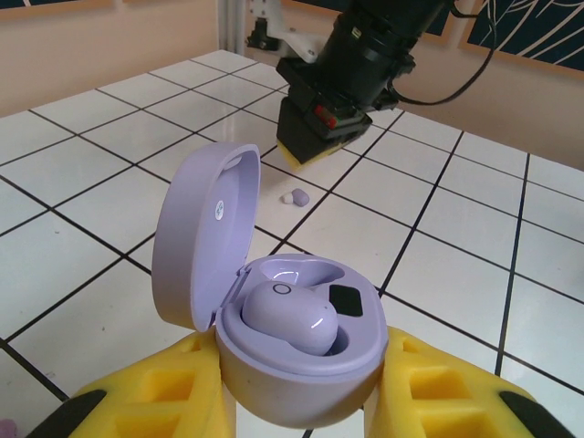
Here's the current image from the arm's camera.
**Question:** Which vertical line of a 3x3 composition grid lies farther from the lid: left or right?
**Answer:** right

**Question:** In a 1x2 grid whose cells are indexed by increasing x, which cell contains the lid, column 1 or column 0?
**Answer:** column 0

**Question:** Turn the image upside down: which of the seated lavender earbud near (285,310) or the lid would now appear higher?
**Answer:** the seated lavender earbud

